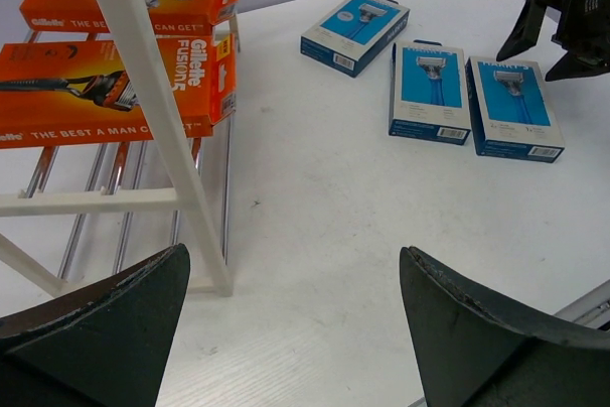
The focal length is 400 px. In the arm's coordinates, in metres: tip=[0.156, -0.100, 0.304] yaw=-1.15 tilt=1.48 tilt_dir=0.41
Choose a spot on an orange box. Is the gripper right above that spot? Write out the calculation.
Orange box: pixel (56, 94)
Spot straight below the gripper: (291, 390)
Offset right in the image ~ -0.191 m
Offset up in the image ~ 0.174 m
Image right, in the arm's axes = (cos(yaw), sin(yaw)) = (cos(-1.15), sin(-1.15)) = (0.408, -0.913)
Image up, in the arm's axes = (-sin(yaw), cos(yaw)) = (0.913, 0.408)
Move = offset right * image right + offset up * image up = -0.191 * (0.408, -0.913) + 0.174 * (0.913, 0.408) = (0.081, 0.245) m
Goal = tip + move = (0.156, -0.100) + (0.081, 0.245) = (0.237, 0.145) m
Distance to move = sqrt(0.081**2 + 0.245**2) = 0.258 m
Lined up (within 0.02 m)? 0.258 >= 0.02, so no
